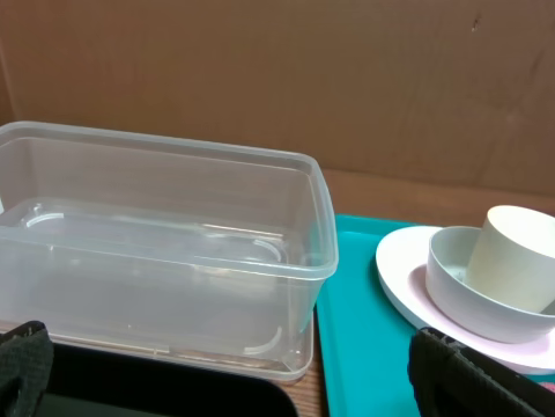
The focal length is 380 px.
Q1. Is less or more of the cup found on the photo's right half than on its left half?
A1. more

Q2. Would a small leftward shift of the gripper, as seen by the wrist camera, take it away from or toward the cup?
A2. away from

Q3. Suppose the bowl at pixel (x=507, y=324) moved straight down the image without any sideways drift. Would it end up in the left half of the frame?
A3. no

